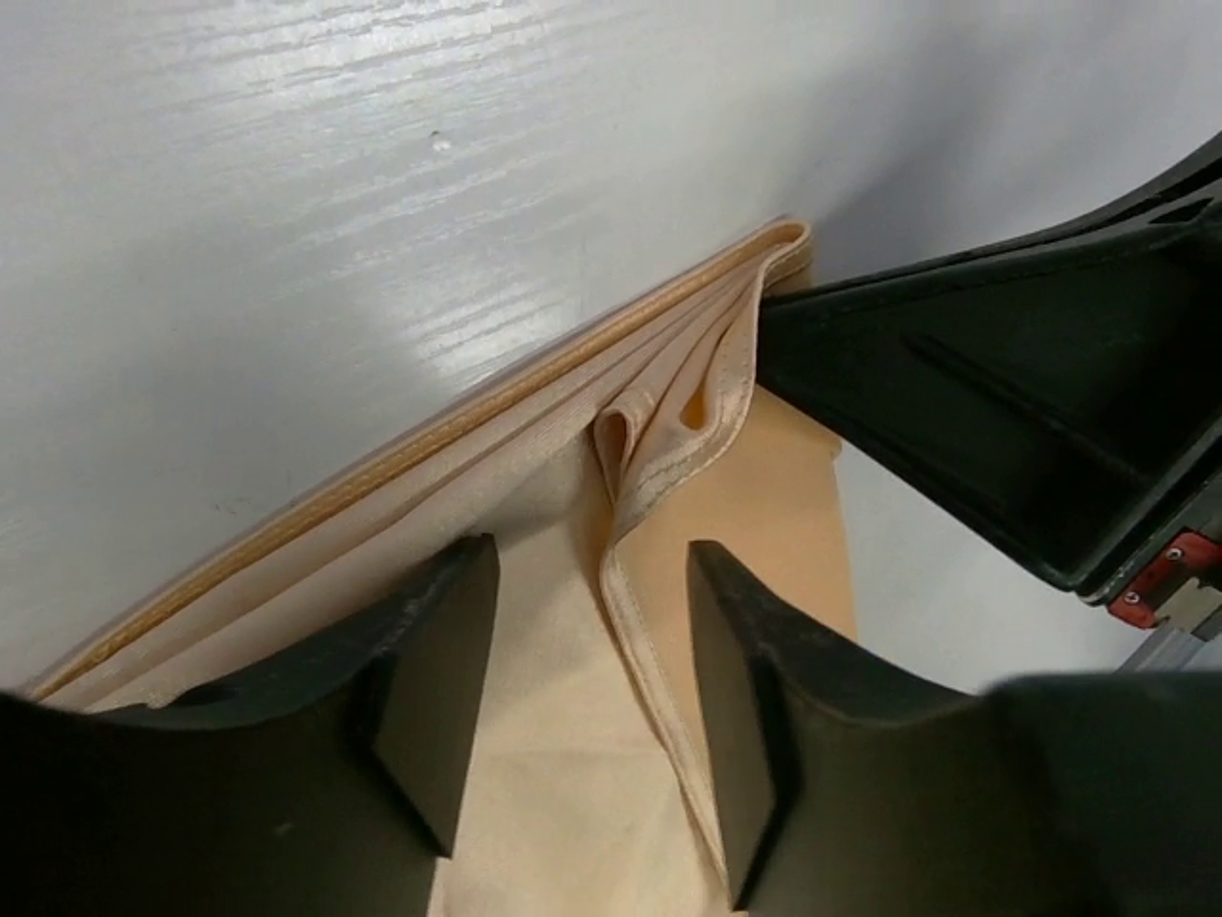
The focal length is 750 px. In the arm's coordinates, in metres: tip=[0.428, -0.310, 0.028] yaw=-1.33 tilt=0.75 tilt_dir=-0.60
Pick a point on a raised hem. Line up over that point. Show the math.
Raised hem: pixel (640, 449)
Spot straight below the gripper: (551, 523)
Offset right in the image ≈ 0.015 m
Offset up in the image ≈ 0.017 m
Image right, in the arm's axes = (cos(yaw), sin(yaw)) = (cos(-1.33), sin(-1.33)) = (0.238, -0.971)
Image up, in the arm's axes = (-sin(yaw), cos(yaw)) = (0.971, 0.238)
Move = offset right × image right + offset up × image up = 0.015 × (0.238, -0.971) + 0.017 × (0.971, 0.238) = (0.020, -0.011) m
New position = tip + move = (0.428, -0.310) + (0.020, -0.011) = (0.448, -0.321) m
Distance to move = √(0.020² + (-0.011)²) = 0.023 m
Lined up already (within 0.02 m)? 0.023 ≥ 0.02, so no
